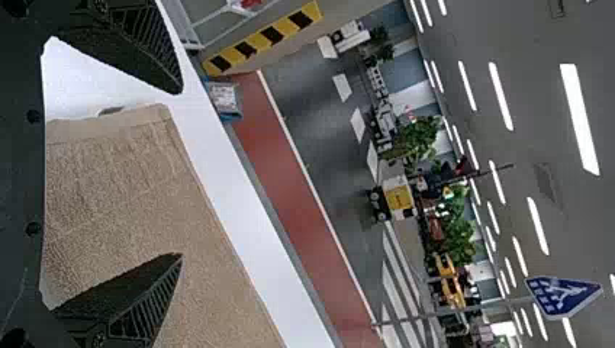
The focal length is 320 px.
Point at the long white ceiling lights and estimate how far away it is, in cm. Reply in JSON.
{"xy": [579, 115], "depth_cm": 323.7}
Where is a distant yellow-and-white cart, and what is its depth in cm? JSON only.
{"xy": [398, 197], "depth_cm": 531.0}
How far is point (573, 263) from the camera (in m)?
4.86
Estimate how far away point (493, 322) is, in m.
7.93
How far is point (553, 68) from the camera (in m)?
3.51
